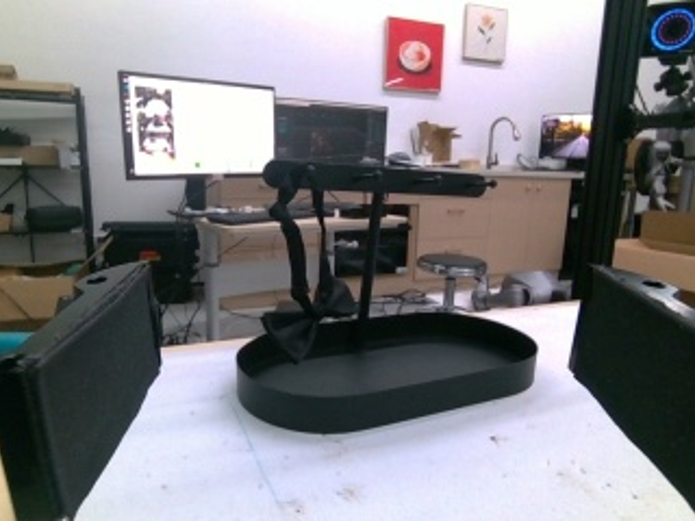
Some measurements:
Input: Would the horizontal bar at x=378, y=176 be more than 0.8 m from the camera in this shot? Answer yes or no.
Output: no
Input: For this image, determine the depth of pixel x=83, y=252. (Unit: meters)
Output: 2.73 m
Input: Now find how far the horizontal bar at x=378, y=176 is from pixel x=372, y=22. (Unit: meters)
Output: 3.22 m
